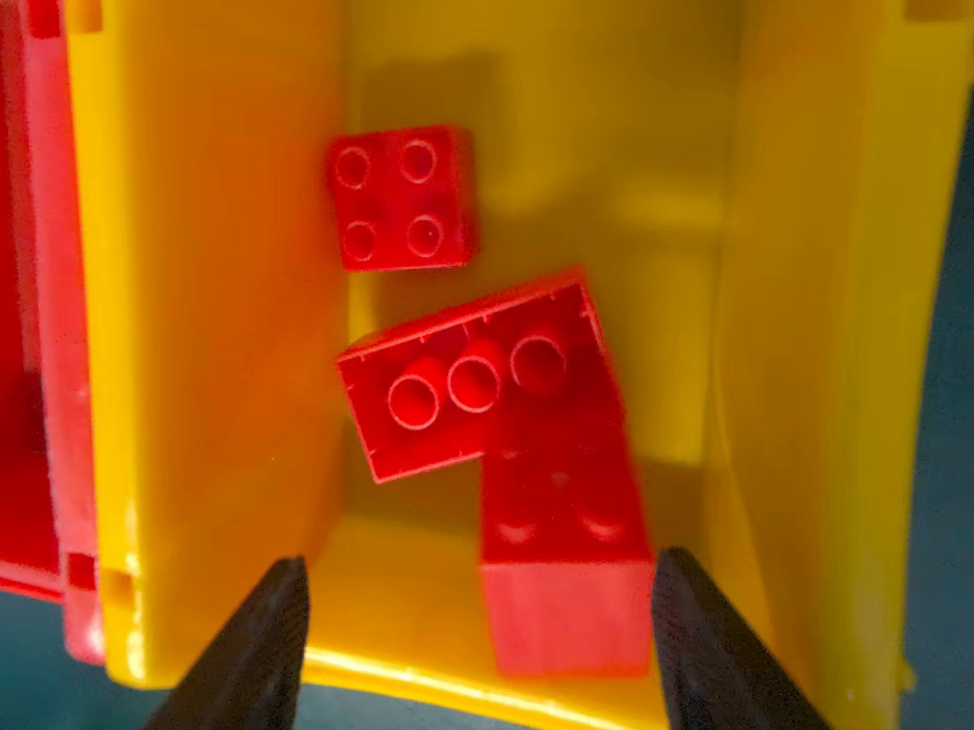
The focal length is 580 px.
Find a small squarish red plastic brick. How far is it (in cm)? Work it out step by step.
Location: (400, 176)
Endpoints: (334, 203), (474, 194)
Span in the image = sqrt((474 - 334)**2 + (203 - 194)**2) = 140 px
Physical span ~ 3.4 cm
Depth = focal length * physical span / span in the image = 580 * 3.4 / 140 = 14.1 cm
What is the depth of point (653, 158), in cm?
13.9
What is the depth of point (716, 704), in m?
0.076
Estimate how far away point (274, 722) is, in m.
0.085
